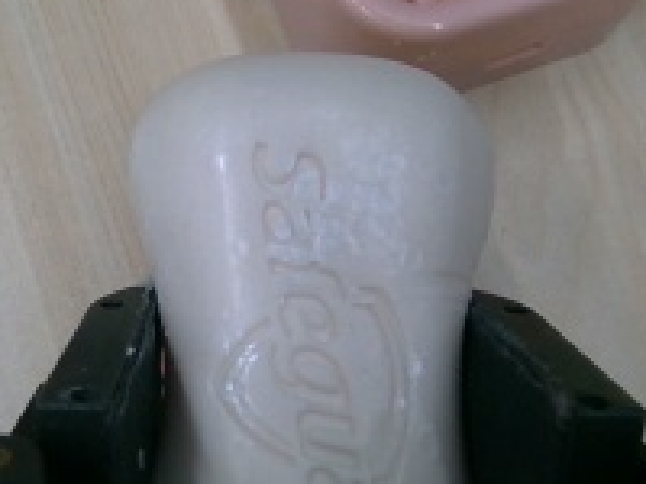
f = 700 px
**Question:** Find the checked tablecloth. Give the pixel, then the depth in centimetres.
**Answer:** not found

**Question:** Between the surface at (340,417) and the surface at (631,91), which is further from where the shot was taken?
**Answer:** the surface at (631,91)

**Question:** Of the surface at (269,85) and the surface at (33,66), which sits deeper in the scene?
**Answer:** the surface at (33,66)

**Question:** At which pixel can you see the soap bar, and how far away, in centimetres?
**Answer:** (314,369), 7.6 cm

